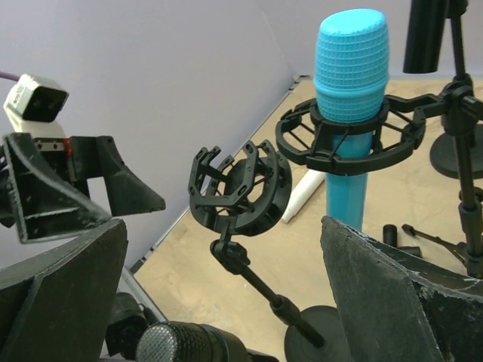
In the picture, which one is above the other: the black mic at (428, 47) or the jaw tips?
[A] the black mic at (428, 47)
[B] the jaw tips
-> [A]
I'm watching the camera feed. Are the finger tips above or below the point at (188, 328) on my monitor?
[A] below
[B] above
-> [B]
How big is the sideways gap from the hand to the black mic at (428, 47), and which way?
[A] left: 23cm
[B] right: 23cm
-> [B]
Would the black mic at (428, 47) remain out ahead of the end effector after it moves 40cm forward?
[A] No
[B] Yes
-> [A]
